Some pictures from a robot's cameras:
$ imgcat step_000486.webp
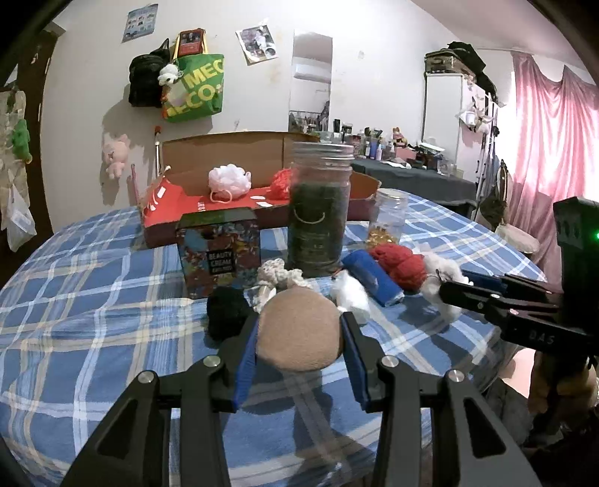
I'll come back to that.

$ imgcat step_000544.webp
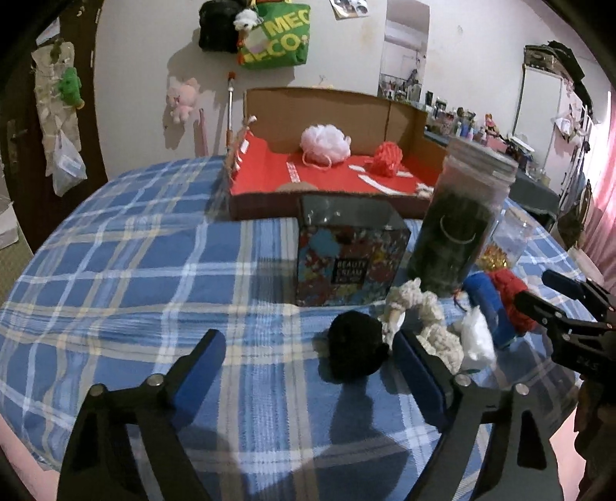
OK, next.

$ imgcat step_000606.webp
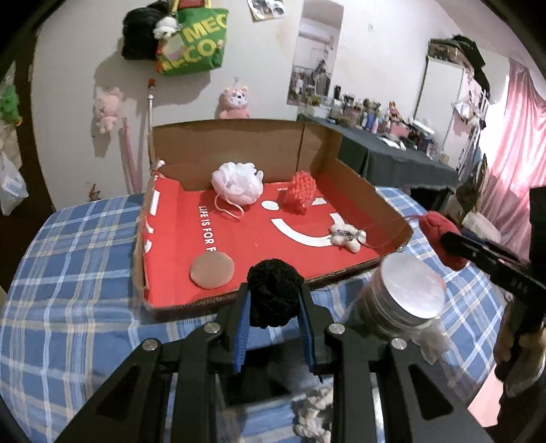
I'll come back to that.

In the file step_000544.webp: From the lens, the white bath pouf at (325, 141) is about 34.5 cm away.
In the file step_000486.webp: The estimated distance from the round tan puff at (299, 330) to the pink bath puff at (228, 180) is 38.2 cm.
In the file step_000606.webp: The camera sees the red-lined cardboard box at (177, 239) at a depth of 26.6 cm.
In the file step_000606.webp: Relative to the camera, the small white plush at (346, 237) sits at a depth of 31.1 cm.
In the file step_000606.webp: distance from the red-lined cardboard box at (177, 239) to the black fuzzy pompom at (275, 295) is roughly 20.8 cm
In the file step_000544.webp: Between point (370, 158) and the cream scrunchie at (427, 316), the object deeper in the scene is point (370, 158).
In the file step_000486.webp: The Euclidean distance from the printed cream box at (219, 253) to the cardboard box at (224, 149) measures 37.5 cm.
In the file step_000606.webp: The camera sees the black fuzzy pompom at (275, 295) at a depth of 10.8 cm.
